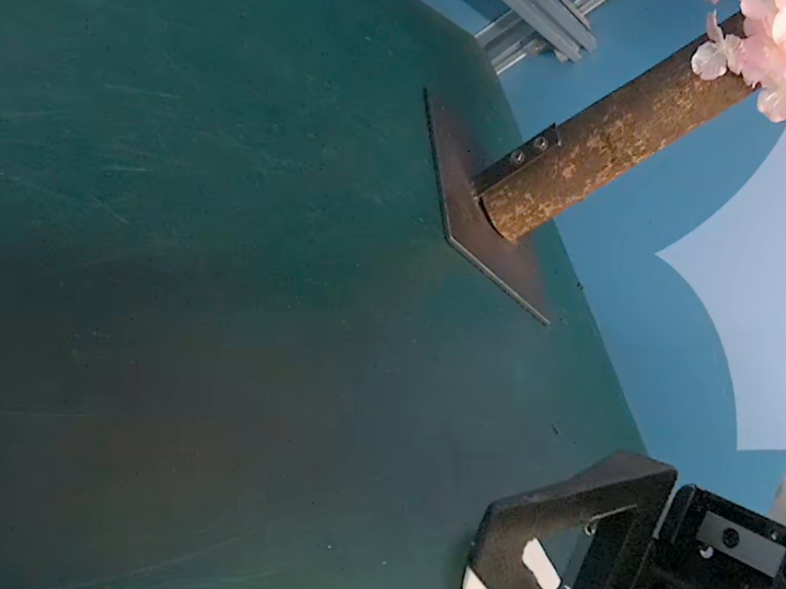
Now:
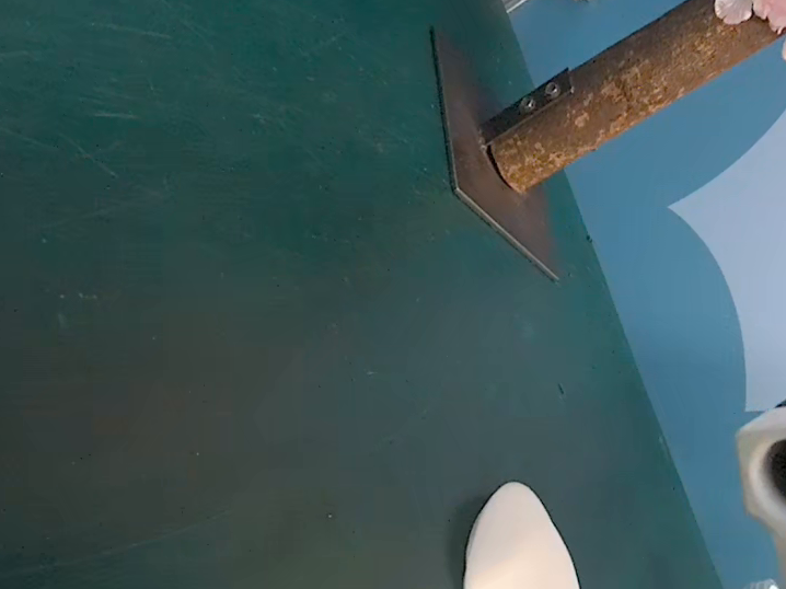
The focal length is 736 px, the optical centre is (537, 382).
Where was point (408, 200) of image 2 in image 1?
[404, 248]
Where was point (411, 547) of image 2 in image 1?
[408, 581]
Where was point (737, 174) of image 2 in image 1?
[721, 221]
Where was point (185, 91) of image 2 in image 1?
[193, 146]
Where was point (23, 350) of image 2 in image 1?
[41, 384]
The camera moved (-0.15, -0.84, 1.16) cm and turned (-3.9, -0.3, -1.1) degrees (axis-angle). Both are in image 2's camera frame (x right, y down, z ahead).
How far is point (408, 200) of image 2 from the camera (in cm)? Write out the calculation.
Match in image 1: (404, 248)
Lens distortion: small, but non-square pixels can throw off triangulation
Depth by eye ≈ 39.0 cm
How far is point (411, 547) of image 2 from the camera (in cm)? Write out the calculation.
Match in image 1: (408, 581)
Lens distortion: small, but non-square pixels can throw off triangulation
Depth by eye ≈ 31.3 cm
